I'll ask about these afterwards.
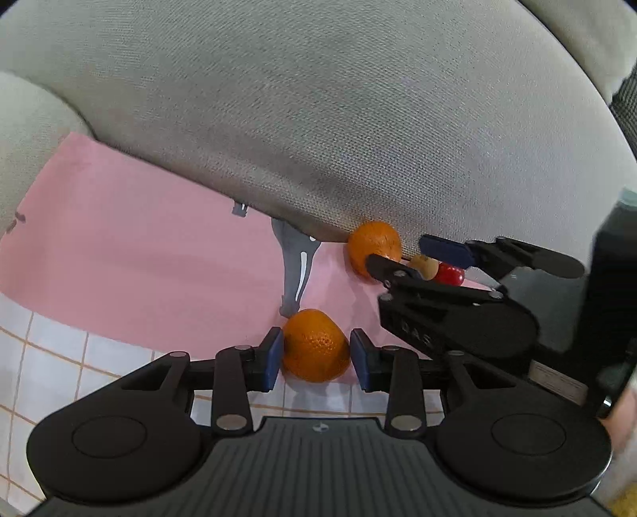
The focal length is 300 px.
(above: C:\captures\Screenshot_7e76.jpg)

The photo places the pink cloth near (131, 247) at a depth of sixteen centimetres.
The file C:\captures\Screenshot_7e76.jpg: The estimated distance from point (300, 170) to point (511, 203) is twenty centimetres.
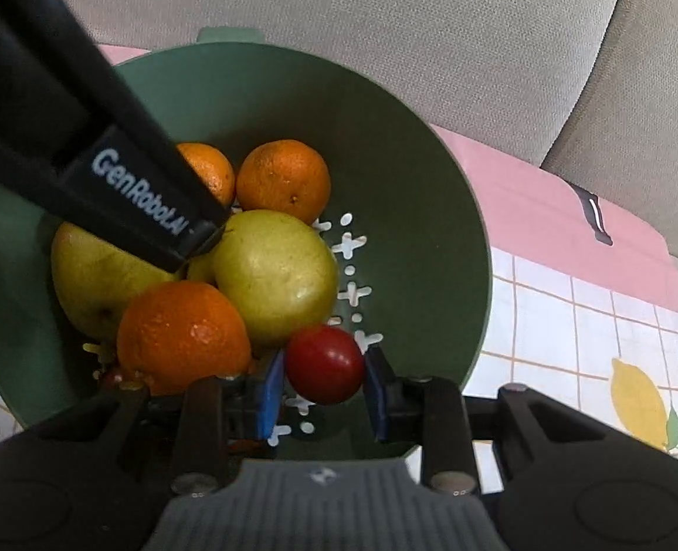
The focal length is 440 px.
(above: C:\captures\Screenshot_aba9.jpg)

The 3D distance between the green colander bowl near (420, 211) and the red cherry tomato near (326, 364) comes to eight centimetres.
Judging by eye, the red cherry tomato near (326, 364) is thirteen centimetres from the camera.
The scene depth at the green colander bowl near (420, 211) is eighteen centimetres.
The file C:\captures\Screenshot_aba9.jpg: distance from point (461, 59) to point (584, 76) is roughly ten centimetres
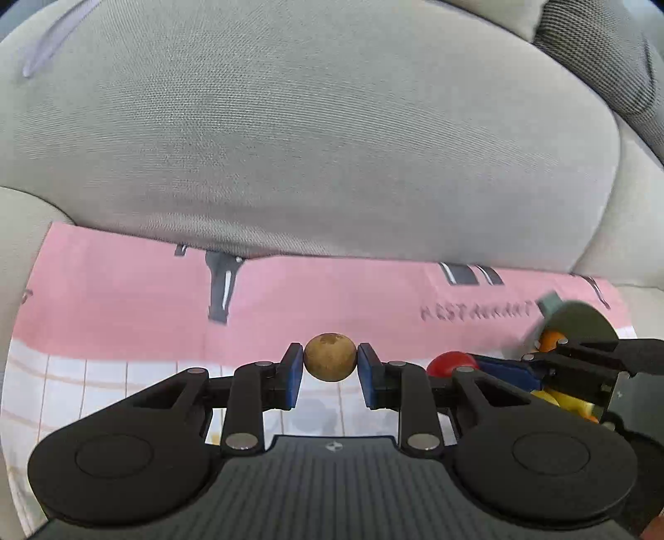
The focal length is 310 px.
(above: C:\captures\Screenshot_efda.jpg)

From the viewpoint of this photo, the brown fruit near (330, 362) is thirteen centimetres away.
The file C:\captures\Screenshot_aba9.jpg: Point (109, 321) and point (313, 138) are thirteen centimetres apart.
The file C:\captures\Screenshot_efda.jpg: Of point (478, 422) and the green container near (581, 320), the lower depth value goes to point (478, 422).
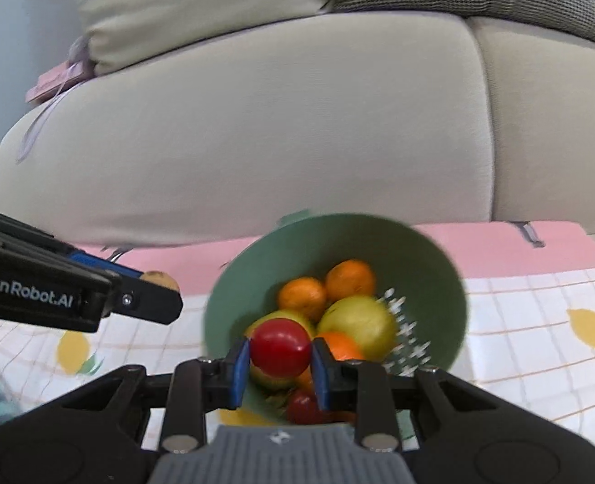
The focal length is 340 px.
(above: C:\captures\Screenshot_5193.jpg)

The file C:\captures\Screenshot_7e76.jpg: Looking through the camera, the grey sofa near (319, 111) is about eighteen centimetres away.
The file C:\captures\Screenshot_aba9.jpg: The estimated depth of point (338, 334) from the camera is fourteen centimetres.
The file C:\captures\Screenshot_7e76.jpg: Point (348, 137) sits twenty centimetres from the camera.
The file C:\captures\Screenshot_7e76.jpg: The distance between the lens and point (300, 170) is twenty-one centimetres.
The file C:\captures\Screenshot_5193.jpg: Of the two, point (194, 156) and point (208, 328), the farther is point (194, 156).
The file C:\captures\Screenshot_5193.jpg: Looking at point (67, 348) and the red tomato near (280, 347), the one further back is point (67, 348).
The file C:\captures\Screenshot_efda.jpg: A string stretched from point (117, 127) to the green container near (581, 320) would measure fifty centimetres.
